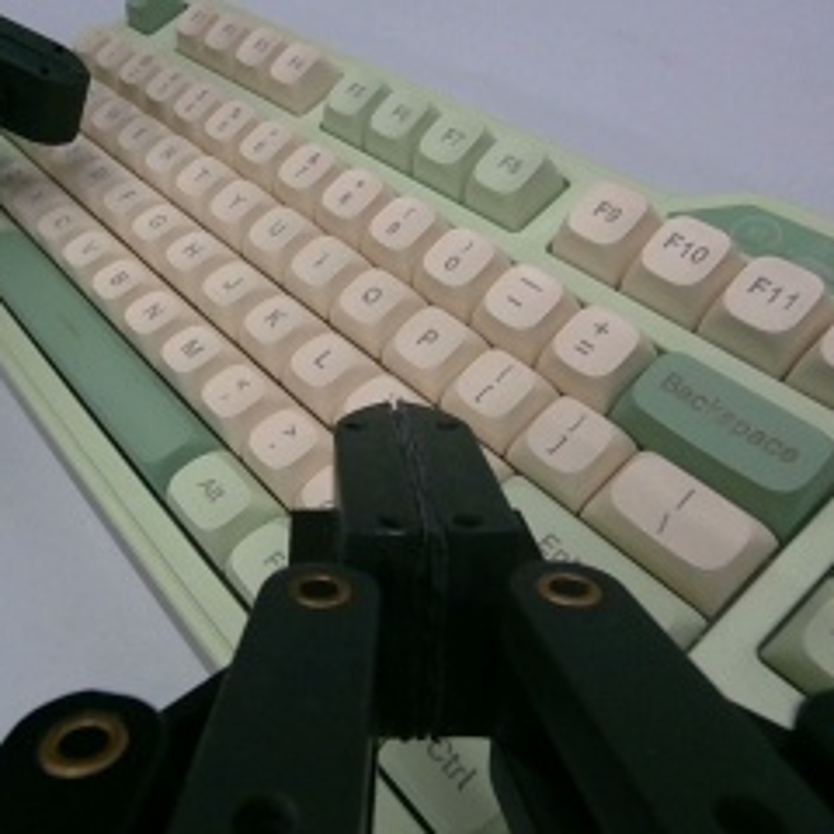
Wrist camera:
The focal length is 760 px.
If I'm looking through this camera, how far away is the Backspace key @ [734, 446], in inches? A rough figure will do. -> 5 in.
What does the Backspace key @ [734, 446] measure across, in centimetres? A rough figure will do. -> 2 cm.
